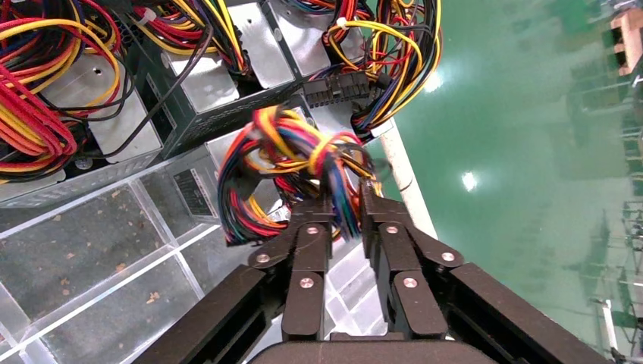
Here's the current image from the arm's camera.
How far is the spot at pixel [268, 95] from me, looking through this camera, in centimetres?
26
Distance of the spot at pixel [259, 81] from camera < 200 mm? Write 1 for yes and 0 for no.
0
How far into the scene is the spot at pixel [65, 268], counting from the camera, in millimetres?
279
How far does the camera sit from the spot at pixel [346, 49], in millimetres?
287
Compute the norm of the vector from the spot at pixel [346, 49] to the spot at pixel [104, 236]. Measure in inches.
11
